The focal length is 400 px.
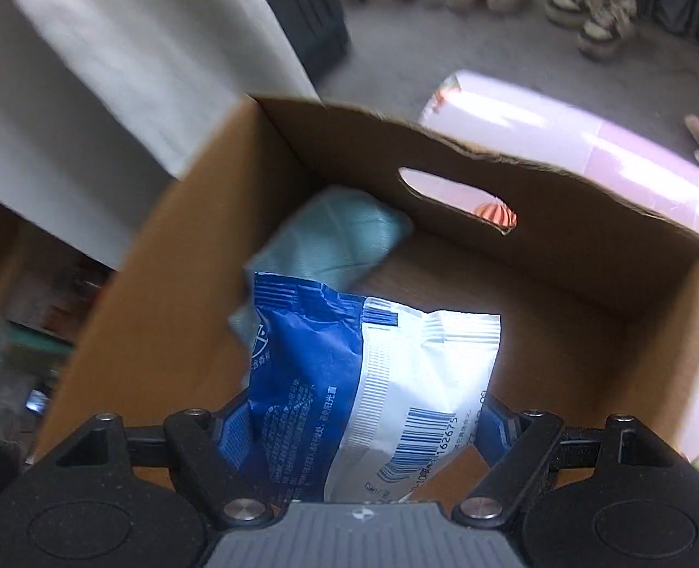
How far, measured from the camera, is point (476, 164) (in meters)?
0.190

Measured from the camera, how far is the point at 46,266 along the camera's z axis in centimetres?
70.9

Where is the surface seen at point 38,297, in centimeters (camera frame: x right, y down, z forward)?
(-70.7, 2.6, 72.2)

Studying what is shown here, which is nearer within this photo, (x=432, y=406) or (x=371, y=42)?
(x=432, y=406)

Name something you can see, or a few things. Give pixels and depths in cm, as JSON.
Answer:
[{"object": "folded teal cloth", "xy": [333, 233], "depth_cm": 26.4}, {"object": "open cardboard box", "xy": [573, 206], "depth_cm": 17.0}]

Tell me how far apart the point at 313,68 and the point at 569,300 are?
0.875 metres

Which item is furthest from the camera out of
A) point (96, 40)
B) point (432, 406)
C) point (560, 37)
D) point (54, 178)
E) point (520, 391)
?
point (560, 37)

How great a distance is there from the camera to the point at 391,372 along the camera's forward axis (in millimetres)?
100

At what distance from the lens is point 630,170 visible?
10.00 inches

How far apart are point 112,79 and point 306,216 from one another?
1.060ft

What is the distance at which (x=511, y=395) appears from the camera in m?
0.232

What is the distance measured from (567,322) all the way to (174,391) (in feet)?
0.876

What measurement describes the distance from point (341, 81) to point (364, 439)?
1.007 m

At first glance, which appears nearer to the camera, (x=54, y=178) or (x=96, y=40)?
(x=96, y=40)

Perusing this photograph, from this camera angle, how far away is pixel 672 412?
4.62 inches

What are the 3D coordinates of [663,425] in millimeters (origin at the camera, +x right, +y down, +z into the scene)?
(125, 56, 119)

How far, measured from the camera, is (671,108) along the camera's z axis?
26.63 inches

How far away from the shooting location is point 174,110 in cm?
48.4
